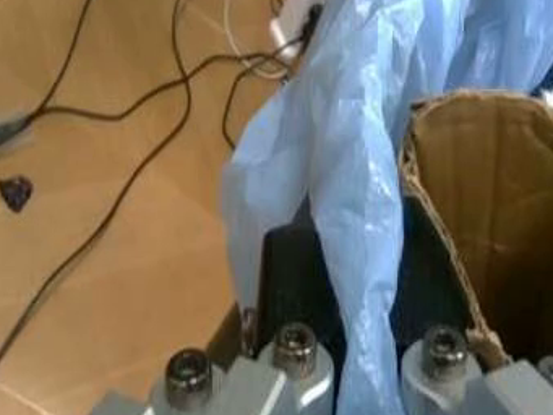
The photo places the point at column 28, row 180 at a depth of 974 millimeters.
A straight line from the point at column 114, row 145 to the point at column 60, row 232 would be 184 millimeters long.
Of the point at column 137, row 321 and the point at column 273, row 49, the shallower in depth is the point at column 137, row 321.
The depth of the point at column 154, row 313 is 966 millimeters.
The point at column 177, row 96 appears at a camera distance of 1190 millimeters.
In camera coordinates, the point at column 60, row 232 has a depth of 959 millimeters.
Looking through the camera, the point at column 114, row 145 is about 1077 millimeters away.
The point at column 177, row 96 and the point at column 273, row 49 are 314 millimeters apart.
